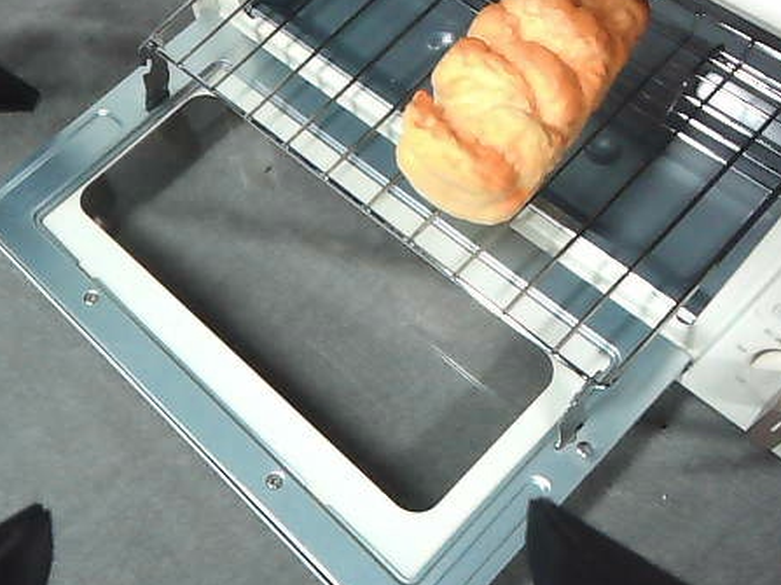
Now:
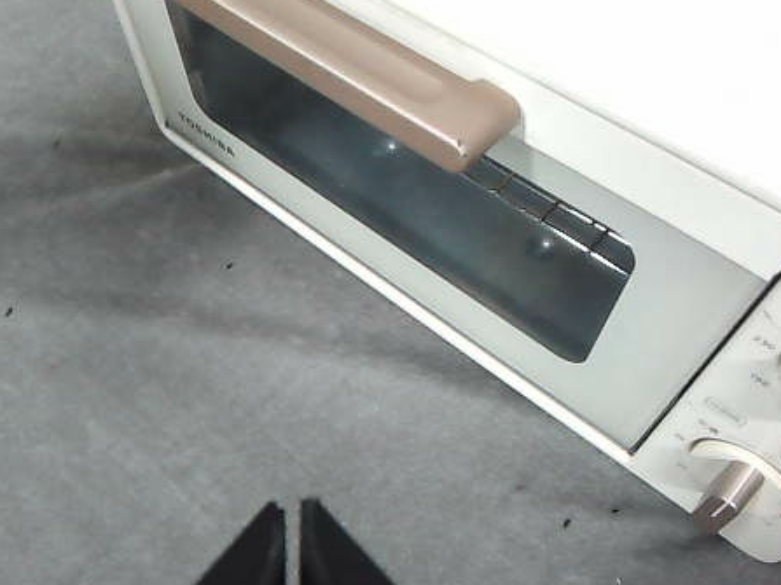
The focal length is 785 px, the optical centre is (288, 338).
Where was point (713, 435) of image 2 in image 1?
[779, 346]
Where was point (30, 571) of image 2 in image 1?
[68, 471]
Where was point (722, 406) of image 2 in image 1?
out of view
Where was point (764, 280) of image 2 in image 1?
out of view
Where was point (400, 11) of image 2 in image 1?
out of view
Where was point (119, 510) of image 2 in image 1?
[155, 414]
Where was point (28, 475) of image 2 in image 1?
[65, 378]
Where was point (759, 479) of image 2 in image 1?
out of view
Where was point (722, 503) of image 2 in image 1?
out of view
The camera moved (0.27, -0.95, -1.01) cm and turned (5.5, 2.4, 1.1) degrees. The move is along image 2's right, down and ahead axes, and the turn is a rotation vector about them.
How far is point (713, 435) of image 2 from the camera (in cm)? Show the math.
Same point in image 1: (779, 346)
Lens distortion: small
With the camera's turn undone = (779, 346) rotated by (-5.5, -2.4, -1.1) degrees = (737, 412)
Shift in x = 737 − 713 = 24 px
Pixels from centre = 737 − 288 = 449 px
Depth = (focal length × move right − pixels from centre × move ahead) ÷ shift = (785 × 0.27 − 449 × (-1.01)) ÷ 24 = (211.95 − (-453.49)) ÷ 24 = 665.44 ÷ 24 = 27.7 cm
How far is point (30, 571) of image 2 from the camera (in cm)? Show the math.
Same point in image 1: (68, 471)
Lens distortion: small
With the camera's turn undone = (68, 471) rotated by (-5.5, -2.4, -1.1) degrees = (30, 557)
Shift in y = 557 − 571 = -14 px
Pixels from centre = 557 − 338 = 219 px
Depth = (focal length × move down − pixels from centre × move ahead) ÷ shift = (785 × (-0.95) − 219 × (-1.01)) ÷ (-14) = (-745.75 − (-221.19)) ÷ (-14) = -524.56 ÷ (-14) = 37.5 cm
